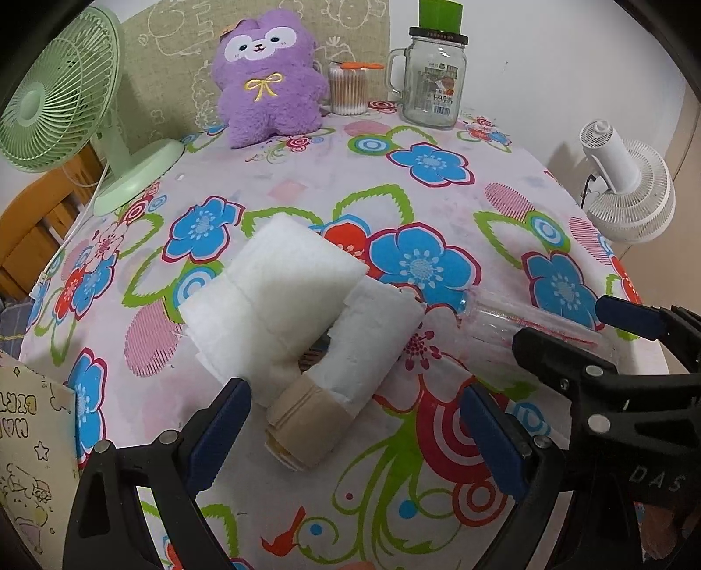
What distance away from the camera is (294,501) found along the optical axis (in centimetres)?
9.5

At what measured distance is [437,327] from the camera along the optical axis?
0.139 m

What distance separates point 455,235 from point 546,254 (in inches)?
3.12

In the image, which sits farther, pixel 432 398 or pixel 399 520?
pixel 432 398

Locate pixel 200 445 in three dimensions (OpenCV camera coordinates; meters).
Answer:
(-0.047, 0.043, 0.066)

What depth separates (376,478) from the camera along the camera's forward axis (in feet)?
0.332

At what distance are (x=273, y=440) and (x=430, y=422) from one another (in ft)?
0.231

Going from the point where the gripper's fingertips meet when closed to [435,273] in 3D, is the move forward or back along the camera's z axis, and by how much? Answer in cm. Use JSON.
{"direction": "forward", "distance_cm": 2.7}

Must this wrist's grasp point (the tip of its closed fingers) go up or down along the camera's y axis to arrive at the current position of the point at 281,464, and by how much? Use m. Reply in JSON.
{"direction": "down", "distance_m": 0.037}

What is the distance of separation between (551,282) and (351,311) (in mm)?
147

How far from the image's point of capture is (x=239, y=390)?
99 millimetres

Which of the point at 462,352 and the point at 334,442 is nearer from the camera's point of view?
the point at 334,442

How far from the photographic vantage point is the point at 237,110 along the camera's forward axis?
0.226m

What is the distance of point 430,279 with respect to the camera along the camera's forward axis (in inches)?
6.09

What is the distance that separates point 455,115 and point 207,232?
31.7cm

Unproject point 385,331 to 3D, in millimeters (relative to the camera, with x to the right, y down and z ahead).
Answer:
(14, 11, 116)

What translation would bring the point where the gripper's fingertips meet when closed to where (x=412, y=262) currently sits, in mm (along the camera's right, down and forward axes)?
(37, -62, 31)

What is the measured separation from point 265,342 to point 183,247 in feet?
0.426

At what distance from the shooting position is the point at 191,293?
15.4 centimetres

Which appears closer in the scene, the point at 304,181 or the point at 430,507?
the point at 430,507

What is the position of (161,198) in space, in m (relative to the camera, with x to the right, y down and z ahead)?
(-0.211, -0.118, 0.222)

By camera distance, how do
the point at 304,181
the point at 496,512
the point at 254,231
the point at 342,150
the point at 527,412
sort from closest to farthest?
the point at 496,512
the point at 527,412
the point at 254,231
the point at 304,181
the point at 342,150

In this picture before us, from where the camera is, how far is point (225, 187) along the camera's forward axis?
217 millimetres

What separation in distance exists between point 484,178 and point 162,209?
32.2cm

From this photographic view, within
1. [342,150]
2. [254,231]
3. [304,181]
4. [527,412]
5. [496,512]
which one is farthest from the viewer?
[342,150]

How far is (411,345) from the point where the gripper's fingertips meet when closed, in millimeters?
33

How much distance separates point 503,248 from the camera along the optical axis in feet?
0.553
